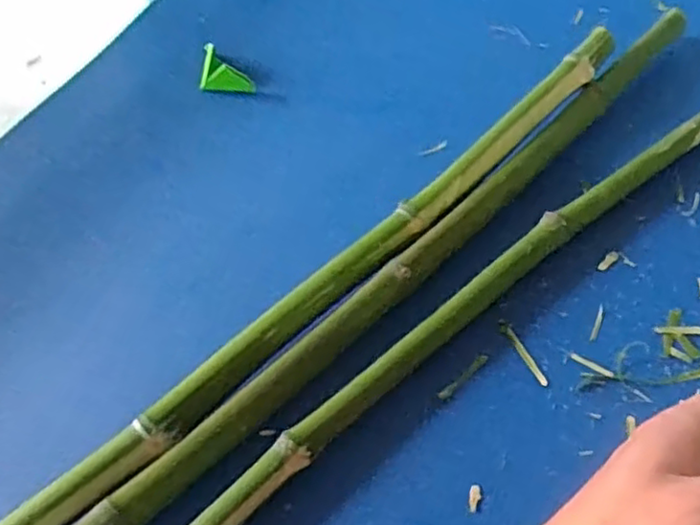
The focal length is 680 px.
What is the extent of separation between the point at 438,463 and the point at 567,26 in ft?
1.16

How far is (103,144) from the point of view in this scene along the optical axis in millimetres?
499

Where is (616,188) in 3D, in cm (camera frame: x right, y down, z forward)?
(15.7, -4.4, 38.4)

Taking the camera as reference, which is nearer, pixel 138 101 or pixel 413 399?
pixel 413 399

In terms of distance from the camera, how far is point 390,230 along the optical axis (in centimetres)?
38.8

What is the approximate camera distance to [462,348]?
35.5 centimetres

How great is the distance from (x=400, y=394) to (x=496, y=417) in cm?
5.0

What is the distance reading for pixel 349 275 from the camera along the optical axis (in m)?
0.38

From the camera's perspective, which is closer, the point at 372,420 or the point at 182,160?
the point at 372,420

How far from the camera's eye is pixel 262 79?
1.677 ft

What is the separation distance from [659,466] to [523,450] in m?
0.10

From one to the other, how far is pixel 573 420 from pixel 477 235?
4.85 inches

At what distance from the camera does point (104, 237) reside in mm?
462

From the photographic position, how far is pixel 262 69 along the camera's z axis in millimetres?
519

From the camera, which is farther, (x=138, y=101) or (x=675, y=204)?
(x=138, y=101)

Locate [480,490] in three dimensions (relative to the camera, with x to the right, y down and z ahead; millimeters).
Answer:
(62, 108, 312)

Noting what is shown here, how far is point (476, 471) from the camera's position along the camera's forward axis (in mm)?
319

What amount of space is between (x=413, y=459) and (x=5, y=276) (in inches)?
10.82

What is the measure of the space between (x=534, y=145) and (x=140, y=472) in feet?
0.92

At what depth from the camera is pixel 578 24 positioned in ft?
1.67

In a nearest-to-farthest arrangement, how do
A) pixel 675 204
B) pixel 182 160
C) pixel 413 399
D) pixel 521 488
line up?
1. pixel 521 488
2. pixel 413 399
3. pixel 675 204
4. pixel 182 160

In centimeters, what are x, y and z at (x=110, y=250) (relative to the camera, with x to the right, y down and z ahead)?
(-14.3, -0.6, 45.5)

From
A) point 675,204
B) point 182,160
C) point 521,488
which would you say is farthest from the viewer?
point 182,160
